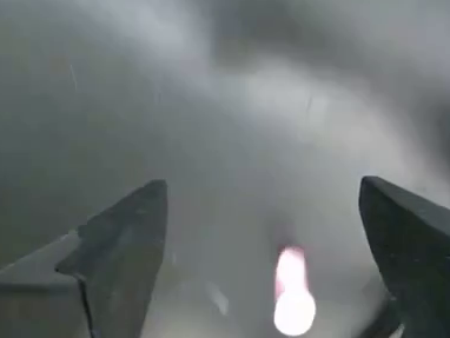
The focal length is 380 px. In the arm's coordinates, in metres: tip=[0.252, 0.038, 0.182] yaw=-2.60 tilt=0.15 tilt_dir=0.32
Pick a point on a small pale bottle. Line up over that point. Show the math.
Small pale bottle: at (292, 291)
Spot straight below the gripper: (287, 76)
Offset right in the image ≈ 0.011 m
Offset up in the image ≈ -0.152 m
Image right, in the arm's axes = (cos(yaw), sin(yaw)) = (cos(-2.60), sin(-2.60)) = (-0.857, -0.516)
Image up, in the arm's axes = (-sin(yaw), cos(yaw)) = (0.516, -0.857)
Move = offset right × image right + offset up × image up = 0.011 × (-0.857, -0.516) + (-0.152) × (0.516, -0.857) = (-0.088, 0.125) m
New position = tip + move = (0.252, 0.038) + (-0.088, 0.125) = (0.164, 0.163) m
Distance to move = √((-0.088)² + 0.125²) = 0.153 m
Already lined up (within 0.02 m)? 0.153 ≥ 0.02, so no
